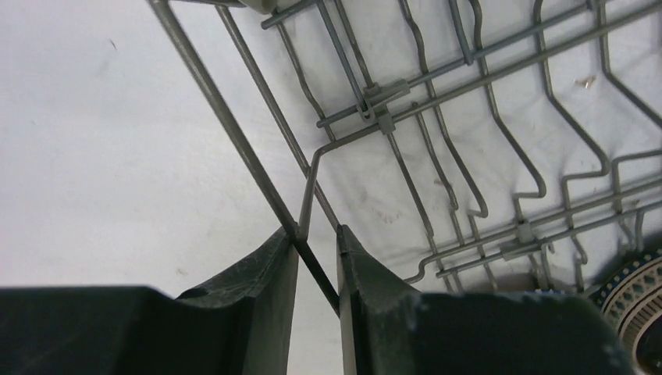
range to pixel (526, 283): 25cm
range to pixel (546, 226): 22cm
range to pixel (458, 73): 18cm
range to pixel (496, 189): 21cm
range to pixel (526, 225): 22cm
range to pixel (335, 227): 22cm
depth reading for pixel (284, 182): 21cm
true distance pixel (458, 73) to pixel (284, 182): 12cm
